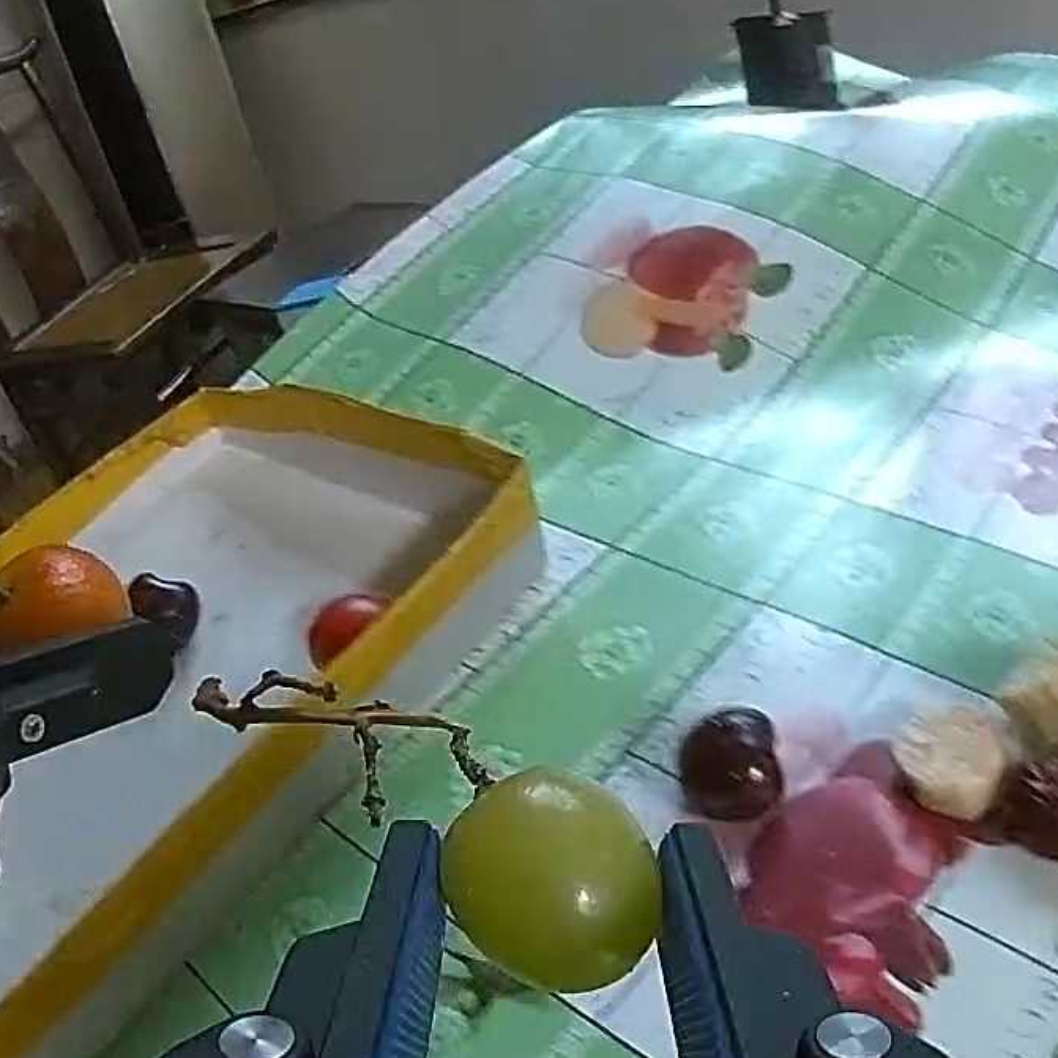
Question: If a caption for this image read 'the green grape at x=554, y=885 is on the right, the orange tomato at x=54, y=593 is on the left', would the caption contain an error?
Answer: no

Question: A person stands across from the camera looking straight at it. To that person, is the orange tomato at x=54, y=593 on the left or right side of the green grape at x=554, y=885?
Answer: right

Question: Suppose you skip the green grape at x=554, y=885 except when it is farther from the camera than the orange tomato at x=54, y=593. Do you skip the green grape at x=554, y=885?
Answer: yes

